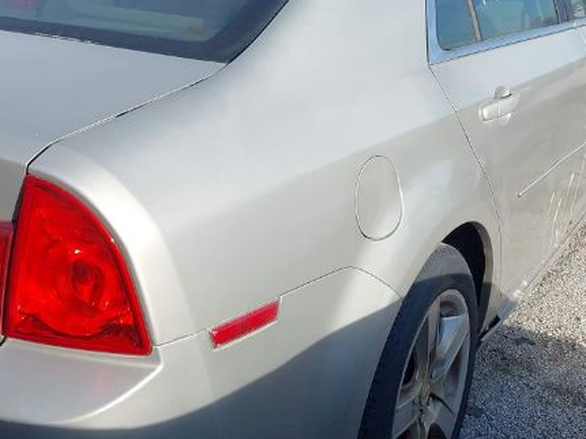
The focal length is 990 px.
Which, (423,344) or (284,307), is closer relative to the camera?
(284,307)

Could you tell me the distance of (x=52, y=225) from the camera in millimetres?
1651

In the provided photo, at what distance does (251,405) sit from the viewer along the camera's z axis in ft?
6.13

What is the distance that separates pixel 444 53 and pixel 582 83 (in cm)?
110

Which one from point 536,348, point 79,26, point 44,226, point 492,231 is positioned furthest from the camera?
point 536,348

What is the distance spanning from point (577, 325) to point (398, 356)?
5.97 feet

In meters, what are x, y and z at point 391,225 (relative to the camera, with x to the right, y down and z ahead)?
(0.22, 0.01, 2.21)

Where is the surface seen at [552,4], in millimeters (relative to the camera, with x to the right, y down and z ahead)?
(923, -765, 3522)

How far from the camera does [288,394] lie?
6.45 feet

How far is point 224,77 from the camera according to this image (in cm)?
197

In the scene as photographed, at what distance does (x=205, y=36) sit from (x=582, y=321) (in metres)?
2.38

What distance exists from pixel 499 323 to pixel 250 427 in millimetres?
1527

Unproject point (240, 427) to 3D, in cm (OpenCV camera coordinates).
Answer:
(-10, 39, 186)

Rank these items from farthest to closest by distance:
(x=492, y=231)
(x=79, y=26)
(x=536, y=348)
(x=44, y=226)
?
(x=536, y=348), (x=492, y=231), (x=79, y=26), (x=44, y=226)

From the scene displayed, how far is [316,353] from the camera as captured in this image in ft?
6.63

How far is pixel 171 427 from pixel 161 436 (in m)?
0.02

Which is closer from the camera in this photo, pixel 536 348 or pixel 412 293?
pixel 412 293

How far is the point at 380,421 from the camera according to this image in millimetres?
2324

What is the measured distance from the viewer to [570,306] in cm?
410

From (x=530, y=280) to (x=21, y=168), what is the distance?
218 centimetres

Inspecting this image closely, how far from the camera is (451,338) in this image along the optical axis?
2.71 metres

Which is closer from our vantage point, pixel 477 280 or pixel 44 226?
pixel 44 226

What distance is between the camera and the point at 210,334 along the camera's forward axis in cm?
175
